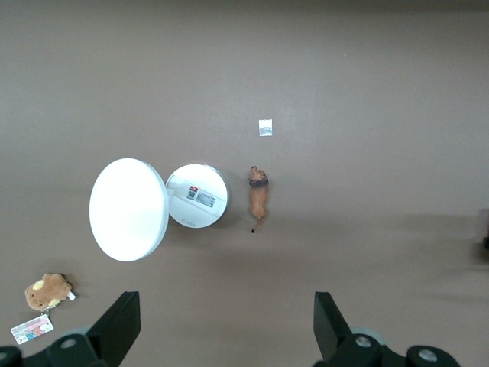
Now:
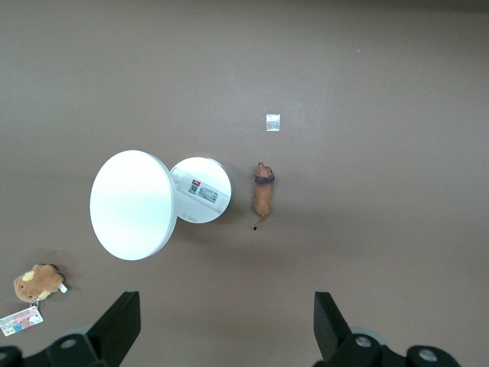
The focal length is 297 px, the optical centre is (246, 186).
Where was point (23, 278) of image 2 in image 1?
[33, 287]
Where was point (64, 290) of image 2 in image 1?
[72, 298]
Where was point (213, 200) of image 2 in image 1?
[211, 205]
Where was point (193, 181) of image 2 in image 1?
[191, 187]
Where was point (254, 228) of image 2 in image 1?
[252, 231]
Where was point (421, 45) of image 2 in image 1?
[405, 46]
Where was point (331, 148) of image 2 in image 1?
[323, 150]
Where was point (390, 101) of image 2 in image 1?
[378, 101]
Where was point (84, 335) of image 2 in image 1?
on the gripper
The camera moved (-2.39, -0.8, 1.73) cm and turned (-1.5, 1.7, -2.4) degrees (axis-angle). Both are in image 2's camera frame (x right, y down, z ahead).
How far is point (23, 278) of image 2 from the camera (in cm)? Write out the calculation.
In image 1: (33, 287)
Lens distortion: small
Corrected for the turn = (33, 287) rotated by (1.5, -1.7, 2.4) degrees = (17, 271)
Parallax in y = 271 − 278 = -7 px, too small to triangulate
Depth ≈ 55.5 cm
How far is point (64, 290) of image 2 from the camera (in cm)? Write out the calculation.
In image 1: (72, 298)
Lens distortion: small
Corrected for the turn = (72, 298) rotated by (1.5, -1.7, 2.4) degrees = (57, 284)
Parallax in x = 57 − 64 = -7 px, too small to triangulate
Depth ≈ 58.1 cm
